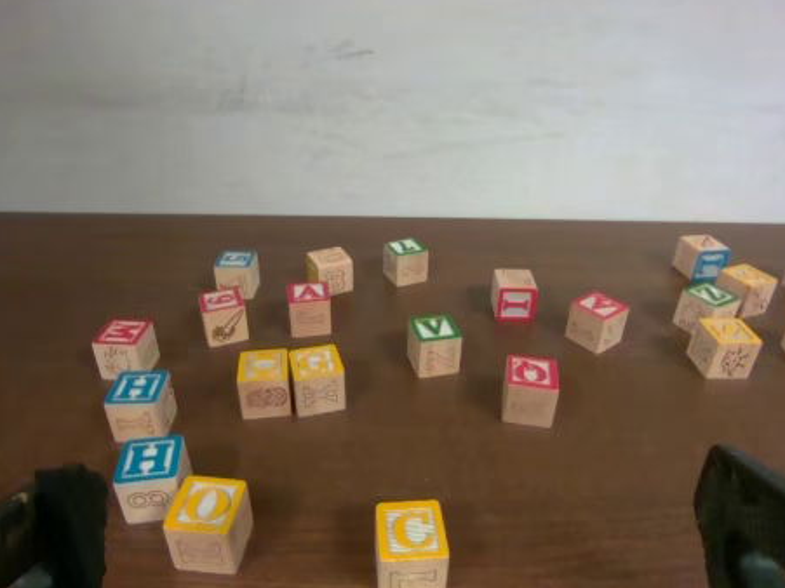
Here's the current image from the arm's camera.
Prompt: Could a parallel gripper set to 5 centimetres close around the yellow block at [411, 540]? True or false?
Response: true

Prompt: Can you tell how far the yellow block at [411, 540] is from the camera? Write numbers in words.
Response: twenty-four centimetres

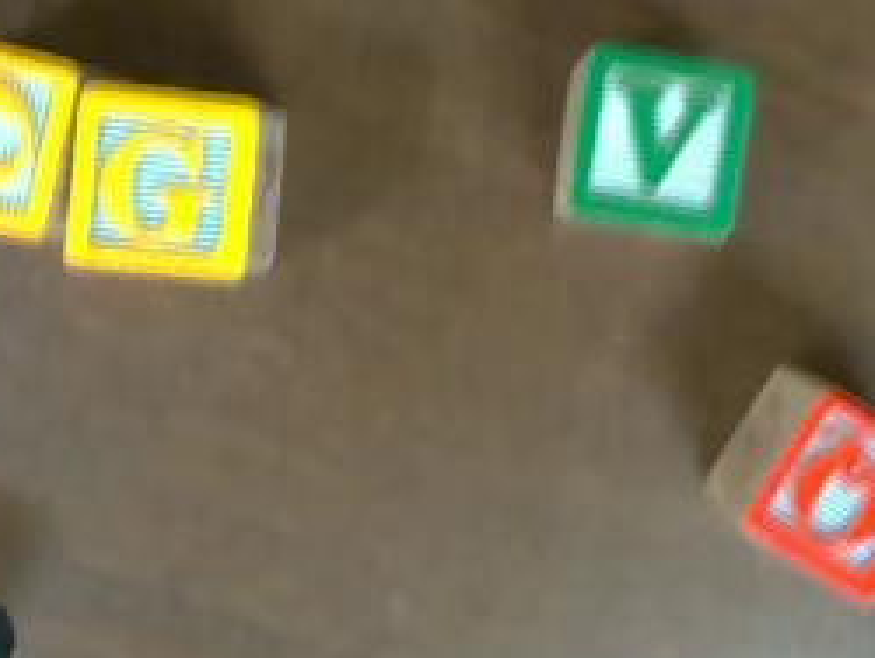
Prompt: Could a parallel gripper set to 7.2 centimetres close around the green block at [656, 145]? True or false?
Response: true

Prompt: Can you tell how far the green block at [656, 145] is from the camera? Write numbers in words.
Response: twenty centimetres

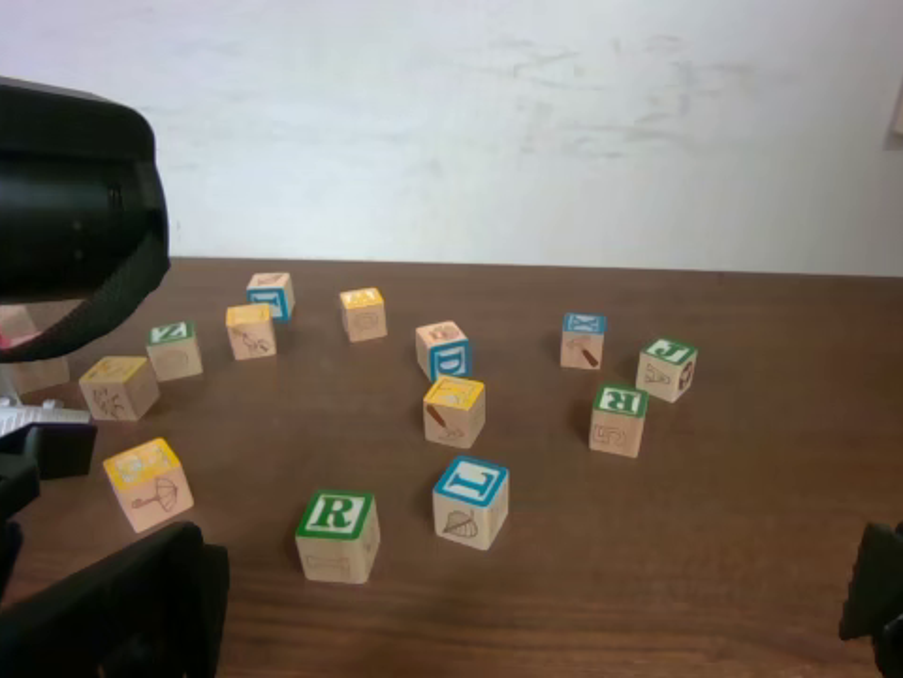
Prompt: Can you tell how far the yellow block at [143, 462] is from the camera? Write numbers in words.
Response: thirty-three centimetres

